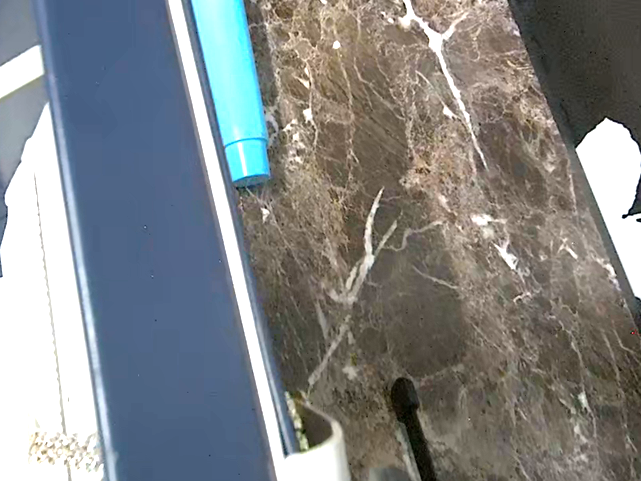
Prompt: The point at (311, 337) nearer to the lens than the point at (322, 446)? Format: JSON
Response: {"answer": false}

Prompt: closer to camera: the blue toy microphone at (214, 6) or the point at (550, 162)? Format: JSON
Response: {"answer": "blue toy microphone at (214, 6)"}

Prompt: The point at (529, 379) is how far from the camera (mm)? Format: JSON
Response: {"answer_mm": 376}

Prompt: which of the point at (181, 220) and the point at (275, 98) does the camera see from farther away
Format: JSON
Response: {"answer": "point at (275, 98)"}

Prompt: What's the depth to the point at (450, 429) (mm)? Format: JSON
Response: {"answer_mm": 344}

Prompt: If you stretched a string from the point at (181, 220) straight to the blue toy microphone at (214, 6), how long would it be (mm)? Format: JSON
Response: {"answer_mm": 271}

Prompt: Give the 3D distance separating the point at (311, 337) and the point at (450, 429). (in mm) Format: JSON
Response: {"answer_mm": 98}

